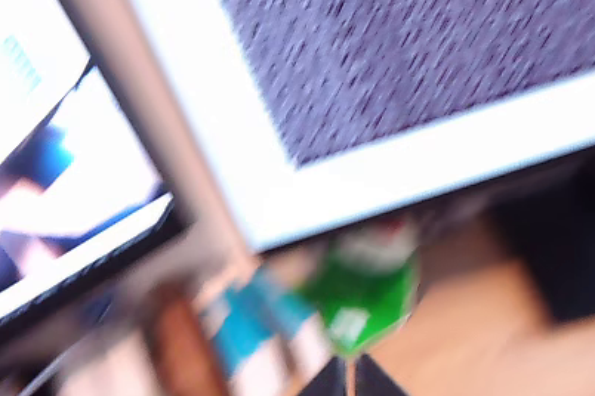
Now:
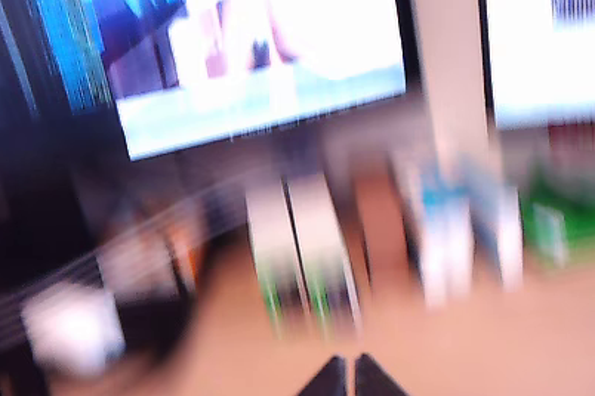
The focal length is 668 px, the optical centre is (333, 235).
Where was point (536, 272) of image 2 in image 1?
hidden
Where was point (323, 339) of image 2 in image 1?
out of view
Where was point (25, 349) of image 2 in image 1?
out of view
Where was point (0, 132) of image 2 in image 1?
out of view
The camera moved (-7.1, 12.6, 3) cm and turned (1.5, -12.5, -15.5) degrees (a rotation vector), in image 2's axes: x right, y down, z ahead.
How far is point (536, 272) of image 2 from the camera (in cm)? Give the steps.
Same point in image 1: hidden, so can't triangulate
Depth by eye ≈ 47.6 cm
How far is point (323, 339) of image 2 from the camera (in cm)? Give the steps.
Same point in image 1: out of view, so can't triangulate
Depth by eye ≈ 45.0 cm
